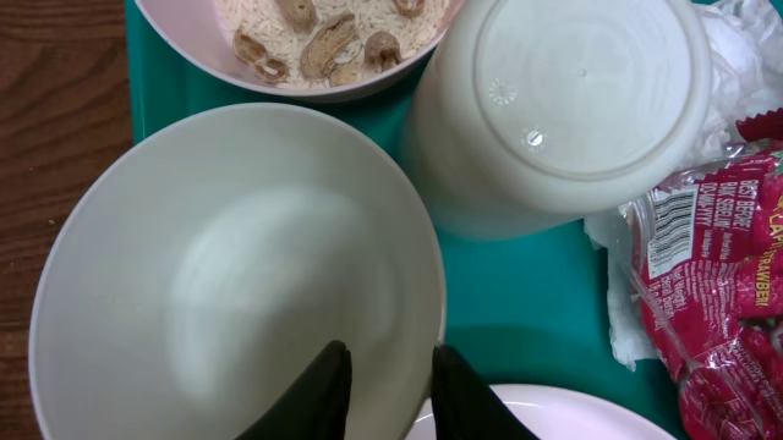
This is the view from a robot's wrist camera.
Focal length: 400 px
* **TCP aim correction toward the bowl seen at 246,251:** 5.1 cm left, then 0.0 cm up
* **forward gap from the fingertips along the approach axis to the bowl seen at 246,251:** 5.1 cm
